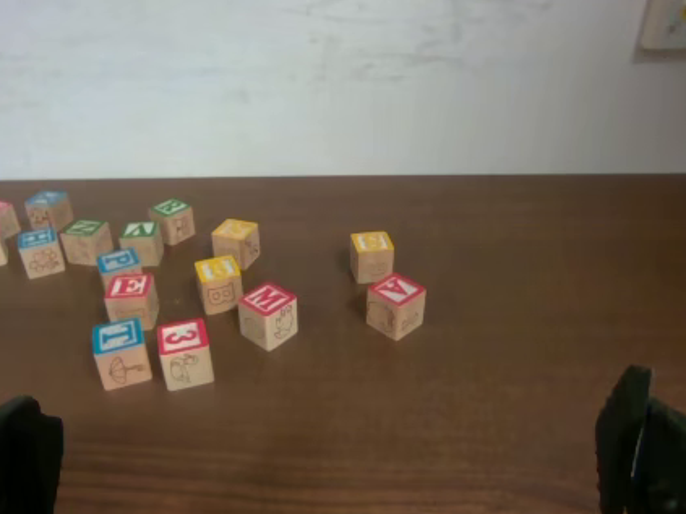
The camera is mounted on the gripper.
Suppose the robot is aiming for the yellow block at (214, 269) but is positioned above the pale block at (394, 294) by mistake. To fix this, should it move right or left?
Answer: Left
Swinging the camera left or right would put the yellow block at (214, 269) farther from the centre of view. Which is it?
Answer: Right
